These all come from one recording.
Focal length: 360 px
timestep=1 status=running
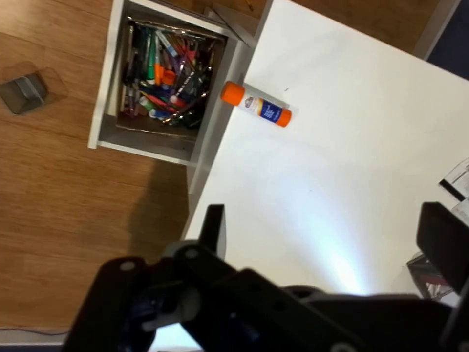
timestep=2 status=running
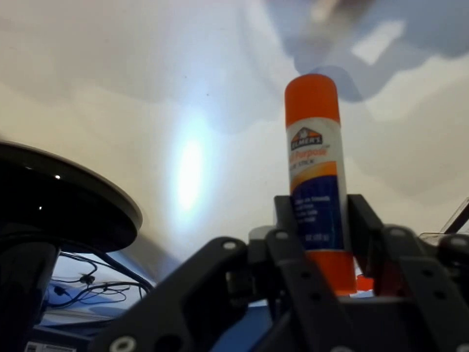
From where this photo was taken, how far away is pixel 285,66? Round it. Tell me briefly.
Maybe 20 centimeters.

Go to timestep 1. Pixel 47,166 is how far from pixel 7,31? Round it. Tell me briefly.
About 45 centimeters.

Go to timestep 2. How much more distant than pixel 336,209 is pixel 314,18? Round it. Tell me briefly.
Roughly 3 centimeters farther from the camera.

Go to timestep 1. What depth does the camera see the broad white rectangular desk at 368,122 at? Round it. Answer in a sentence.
That's 56 centimeters.

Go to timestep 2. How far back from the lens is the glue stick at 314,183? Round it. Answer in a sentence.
Its depth is about 15 centimeters.

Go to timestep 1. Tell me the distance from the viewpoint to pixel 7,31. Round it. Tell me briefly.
About 109 centimeters from the camera.

